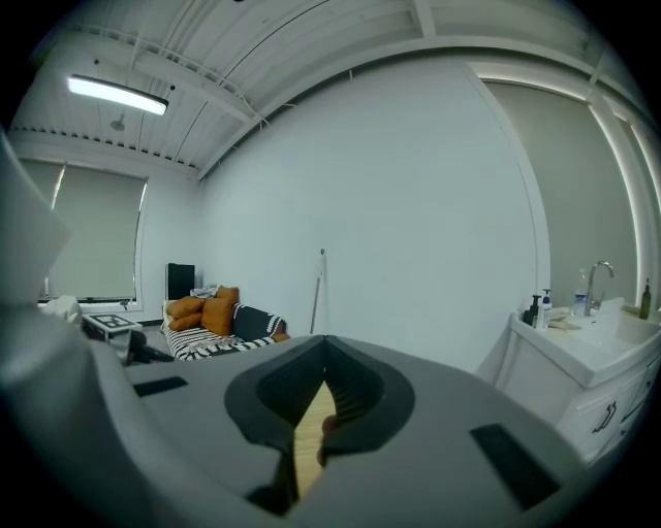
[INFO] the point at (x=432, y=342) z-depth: 611 millimeters
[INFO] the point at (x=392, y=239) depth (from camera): 729 millimeters
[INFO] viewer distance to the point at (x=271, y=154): 1248 millimeters
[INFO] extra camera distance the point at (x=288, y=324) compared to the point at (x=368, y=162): 257 millimeters
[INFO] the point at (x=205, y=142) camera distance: 1584 millimeters
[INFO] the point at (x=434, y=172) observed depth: 624 millimeters
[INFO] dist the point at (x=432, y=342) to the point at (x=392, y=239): 533 millimeters
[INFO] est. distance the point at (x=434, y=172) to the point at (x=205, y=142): 2866 millimeters
